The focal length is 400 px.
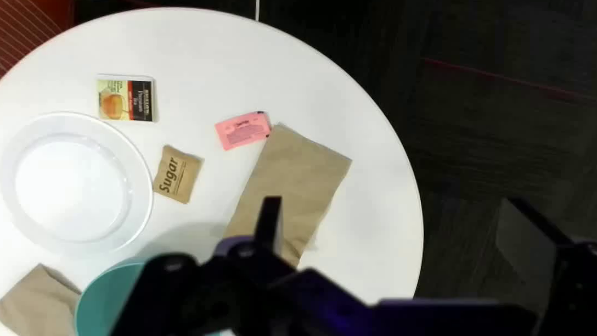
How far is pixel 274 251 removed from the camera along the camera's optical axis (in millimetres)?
127

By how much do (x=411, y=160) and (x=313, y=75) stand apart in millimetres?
916

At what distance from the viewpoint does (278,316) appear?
0.095 m

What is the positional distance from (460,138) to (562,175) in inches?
15.42

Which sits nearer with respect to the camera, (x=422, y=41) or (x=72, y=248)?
(x=72, y=248)

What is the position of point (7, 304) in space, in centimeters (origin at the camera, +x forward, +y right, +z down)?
(54.8, -38.2, 18.0)

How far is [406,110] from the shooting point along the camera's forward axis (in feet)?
4.145

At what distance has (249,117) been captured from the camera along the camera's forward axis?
48.2 cm

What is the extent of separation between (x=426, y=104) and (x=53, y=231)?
3.487 feet

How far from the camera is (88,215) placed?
1.687ft

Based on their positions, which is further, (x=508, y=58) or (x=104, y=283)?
(x=508, y=58)

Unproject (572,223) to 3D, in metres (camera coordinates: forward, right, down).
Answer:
(1.380, 0.961, 0.194)

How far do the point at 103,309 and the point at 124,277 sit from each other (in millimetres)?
50

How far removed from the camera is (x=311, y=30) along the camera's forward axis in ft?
3.907

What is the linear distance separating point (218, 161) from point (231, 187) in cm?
3.6

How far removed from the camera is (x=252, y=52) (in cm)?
46.5

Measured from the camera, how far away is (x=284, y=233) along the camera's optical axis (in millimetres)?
522

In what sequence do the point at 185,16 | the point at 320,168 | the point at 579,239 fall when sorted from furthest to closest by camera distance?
the point at 579,239 > the point at 320,168 > the point at 185,16

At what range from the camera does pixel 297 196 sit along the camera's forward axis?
0.509 m

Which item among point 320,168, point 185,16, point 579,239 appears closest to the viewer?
point 185,16

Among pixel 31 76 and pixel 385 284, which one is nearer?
pixel 31 76

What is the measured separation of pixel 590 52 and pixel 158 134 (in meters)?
1.338

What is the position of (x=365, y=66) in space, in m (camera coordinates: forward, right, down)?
(1.222, 0.204, -0.310)
